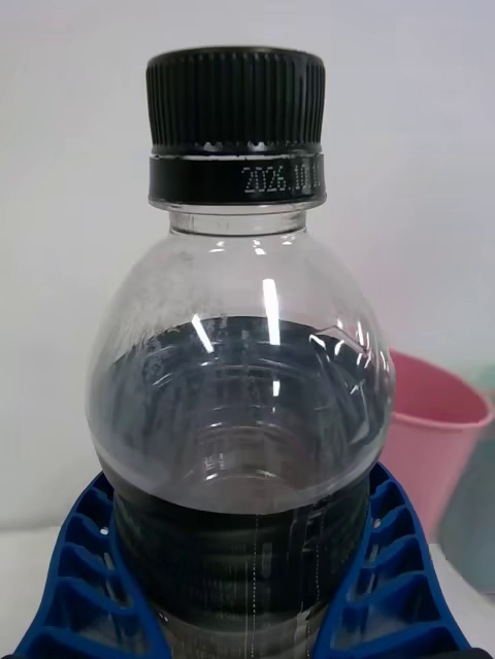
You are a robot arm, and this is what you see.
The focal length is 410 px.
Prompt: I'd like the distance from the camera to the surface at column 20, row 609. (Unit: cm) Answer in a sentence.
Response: Along the camera's viewing axis, the surface at column 20, row 609 is 32.9 centimeters out.

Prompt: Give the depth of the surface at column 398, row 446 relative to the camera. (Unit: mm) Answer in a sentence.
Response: Measured from the camera, the surface at column 398, row 446 is 306 millimeters away.

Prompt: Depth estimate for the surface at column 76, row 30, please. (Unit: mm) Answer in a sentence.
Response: From the viewpoint of this photo, the surface at column 76, row 30 is 279 millimeters away.

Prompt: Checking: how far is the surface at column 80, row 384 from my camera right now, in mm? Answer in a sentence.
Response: Measured from the camera, the surface at column 80, row 384 is 368 millimeters away.

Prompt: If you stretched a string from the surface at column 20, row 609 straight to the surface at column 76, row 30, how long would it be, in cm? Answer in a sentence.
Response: A straight line from the surface at column 20, row 609 to the surface at column 76, row 30 would be 44.5 centimeters long.

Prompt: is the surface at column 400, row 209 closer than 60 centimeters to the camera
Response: Yes

